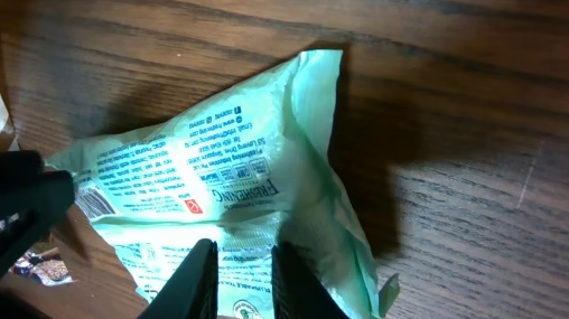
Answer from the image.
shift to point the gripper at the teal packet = 0.7 centimeters left and 1.9 centimeters up.
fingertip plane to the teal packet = 1.1 centimeters.
